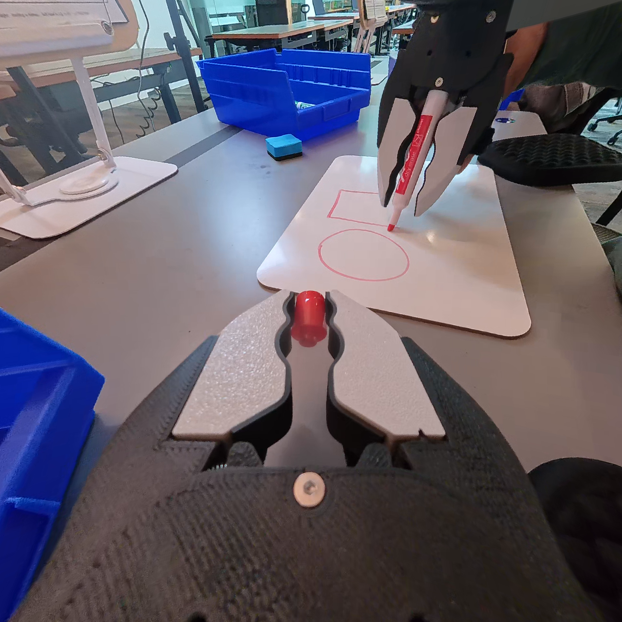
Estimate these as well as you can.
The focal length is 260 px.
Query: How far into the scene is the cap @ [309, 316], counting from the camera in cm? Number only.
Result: 12.8
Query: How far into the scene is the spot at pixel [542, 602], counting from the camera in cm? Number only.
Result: 3.8
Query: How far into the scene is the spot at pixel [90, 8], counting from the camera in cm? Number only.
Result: 30.4
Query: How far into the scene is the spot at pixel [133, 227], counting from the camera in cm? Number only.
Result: 31.8
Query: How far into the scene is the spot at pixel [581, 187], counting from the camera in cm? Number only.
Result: 177.8
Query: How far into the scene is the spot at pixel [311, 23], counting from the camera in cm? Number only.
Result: 327.5
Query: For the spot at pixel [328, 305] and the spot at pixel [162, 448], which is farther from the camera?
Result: spot at pixel [328, 305]
